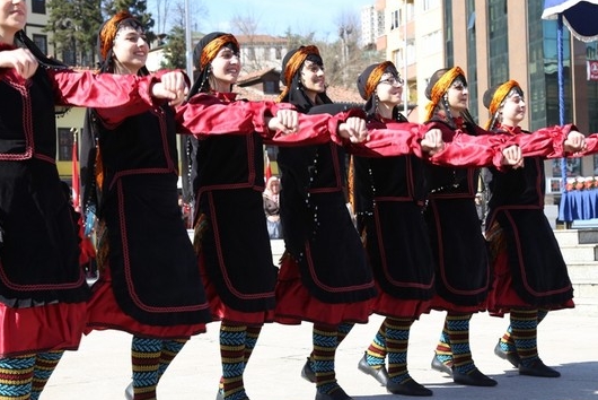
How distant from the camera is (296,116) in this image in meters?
4.97

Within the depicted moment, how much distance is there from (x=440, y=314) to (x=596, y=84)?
41.4 meters

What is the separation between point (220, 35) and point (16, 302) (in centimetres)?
204

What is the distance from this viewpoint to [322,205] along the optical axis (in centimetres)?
617

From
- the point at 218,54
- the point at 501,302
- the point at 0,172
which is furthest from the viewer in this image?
the point at 501,302

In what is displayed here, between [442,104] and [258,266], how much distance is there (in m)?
2.02

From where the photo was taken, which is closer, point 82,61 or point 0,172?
point 0,172

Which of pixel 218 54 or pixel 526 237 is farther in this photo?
pixel 526 237

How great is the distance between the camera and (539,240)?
23.9 feet

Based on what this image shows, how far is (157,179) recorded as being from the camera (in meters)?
5.28

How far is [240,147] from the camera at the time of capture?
5773 mm

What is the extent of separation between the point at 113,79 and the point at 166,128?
75cm

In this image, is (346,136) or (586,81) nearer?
(346,136)

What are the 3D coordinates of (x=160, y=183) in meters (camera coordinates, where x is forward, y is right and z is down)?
(5.29, -0.65, -0.08)

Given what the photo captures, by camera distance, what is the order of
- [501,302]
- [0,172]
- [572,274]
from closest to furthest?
[0,172] < [501,302] < [572,274]

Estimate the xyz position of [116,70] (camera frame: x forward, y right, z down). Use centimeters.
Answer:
(545, -89, -63)

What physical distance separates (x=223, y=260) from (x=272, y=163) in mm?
36166

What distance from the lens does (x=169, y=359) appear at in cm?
543

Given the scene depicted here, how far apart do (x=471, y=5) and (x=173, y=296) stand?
53053 mm

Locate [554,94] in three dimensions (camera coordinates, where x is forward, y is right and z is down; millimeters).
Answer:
(50357, 11522, -4757)

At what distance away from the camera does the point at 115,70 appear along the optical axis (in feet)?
17.9

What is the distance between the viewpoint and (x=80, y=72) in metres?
4.77

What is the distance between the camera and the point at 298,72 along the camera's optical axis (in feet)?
20.9
